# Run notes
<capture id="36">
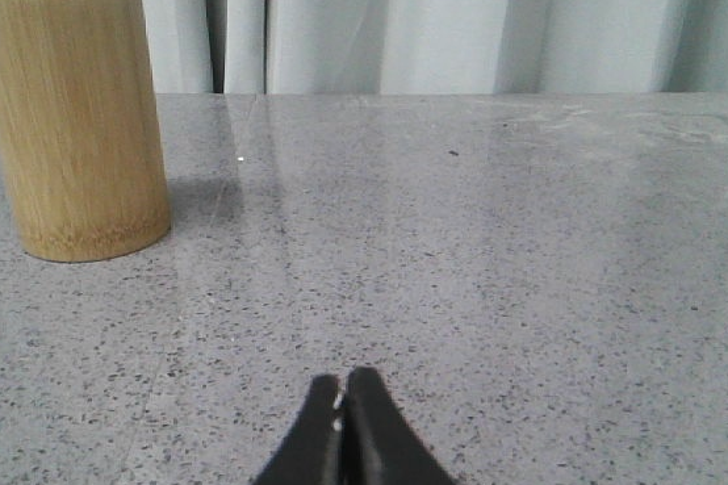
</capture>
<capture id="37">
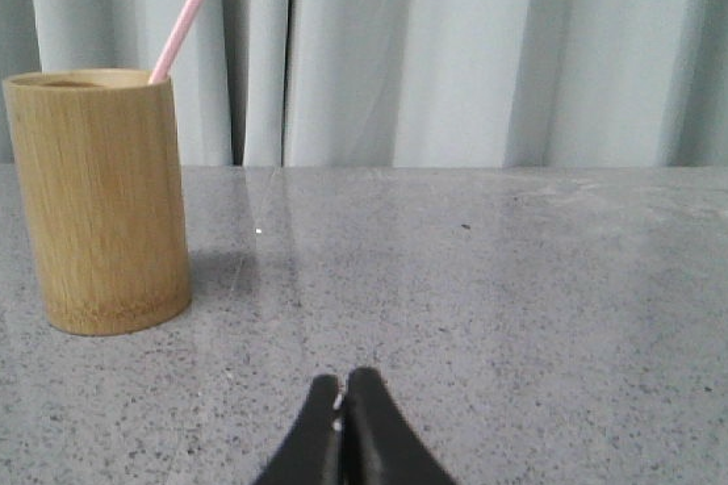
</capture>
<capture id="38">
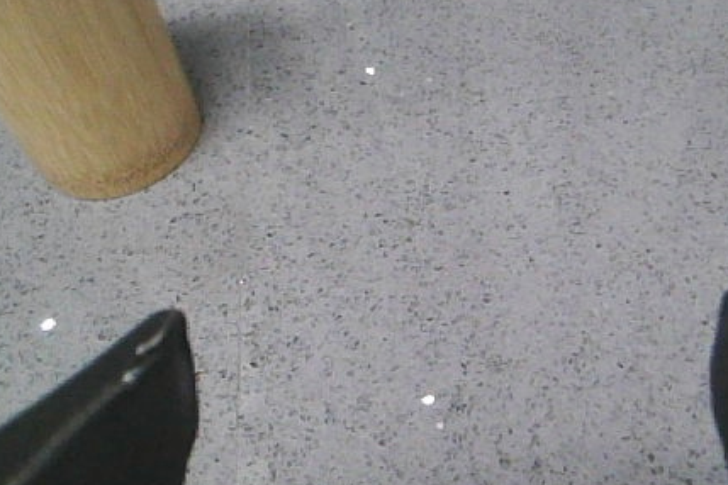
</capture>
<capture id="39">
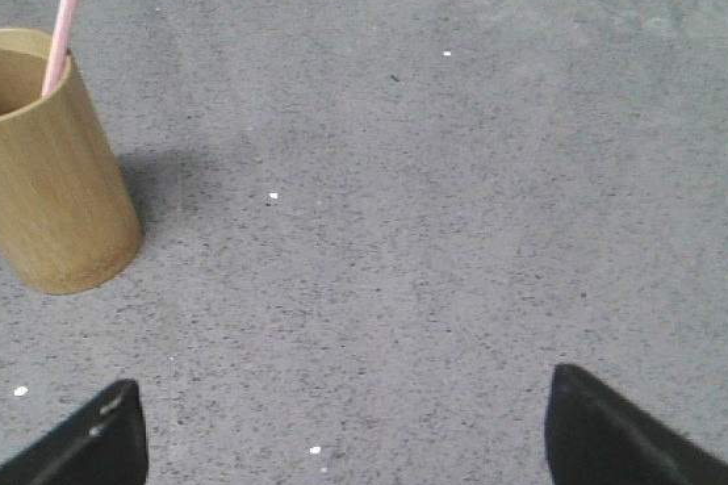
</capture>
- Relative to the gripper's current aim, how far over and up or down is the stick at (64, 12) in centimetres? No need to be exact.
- left: 13 cm, up: 6 cm
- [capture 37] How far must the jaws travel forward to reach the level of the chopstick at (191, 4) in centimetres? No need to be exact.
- 26 cm
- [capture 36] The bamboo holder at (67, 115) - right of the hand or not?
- nope
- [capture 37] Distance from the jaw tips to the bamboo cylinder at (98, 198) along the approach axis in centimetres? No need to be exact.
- 20 cm
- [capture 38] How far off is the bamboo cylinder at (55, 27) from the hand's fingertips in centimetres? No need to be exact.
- 25 cm
